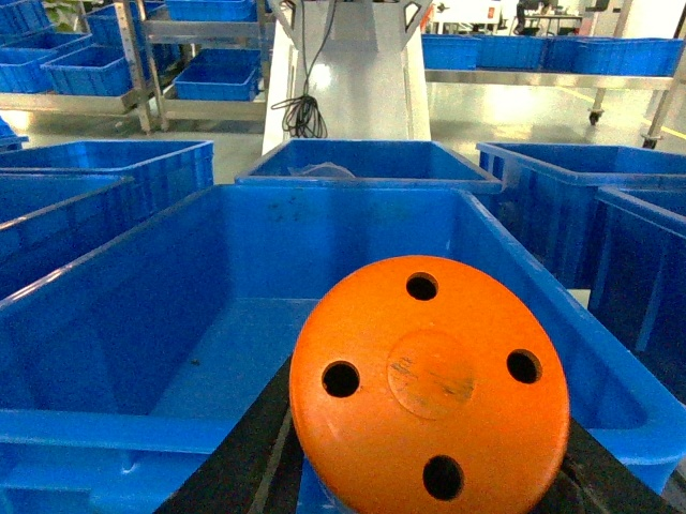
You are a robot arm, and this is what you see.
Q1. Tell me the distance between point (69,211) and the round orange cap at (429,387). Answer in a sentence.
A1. In the real scene, point (69,211) and the round orange cap at (429,387) are separated by 48.6 centimetres, point to point.

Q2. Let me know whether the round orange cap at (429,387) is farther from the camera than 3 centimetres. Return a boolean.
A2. true

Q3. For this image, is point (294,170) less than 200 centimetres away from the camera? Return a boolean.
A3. true

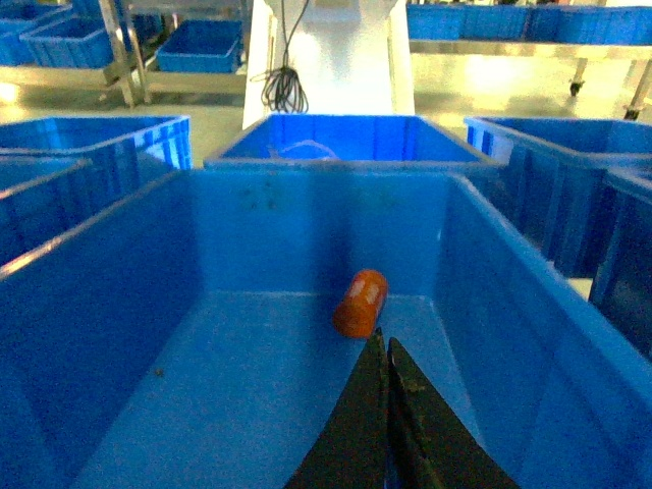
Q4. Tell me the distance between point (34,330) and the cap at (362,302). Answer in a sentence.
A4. In the real scene, point (34,330) and the cap at (362,302) are separated by 26.7 centimetres, point to point.

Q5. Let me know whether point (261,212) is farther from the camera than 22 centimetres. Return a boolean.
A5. true

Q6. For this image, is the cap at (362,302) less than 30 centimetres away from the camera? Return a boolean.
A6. false

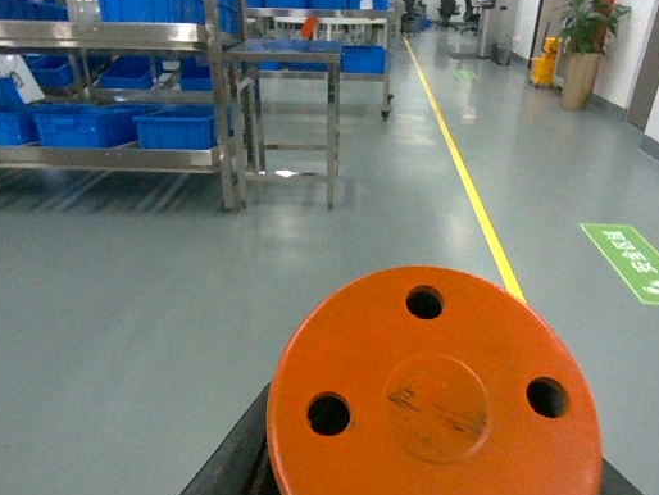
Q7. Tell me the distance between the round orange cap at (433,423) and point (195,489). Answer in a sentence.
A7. In the real scene, the round orange cap at (433,423) and point (195,489) are separated by 3.2 centimetres, point to point.

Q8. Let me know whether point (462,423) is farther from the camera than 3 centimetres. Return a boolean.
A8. true

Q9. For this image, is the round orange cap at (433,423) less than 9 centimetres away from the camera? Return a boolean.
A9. true

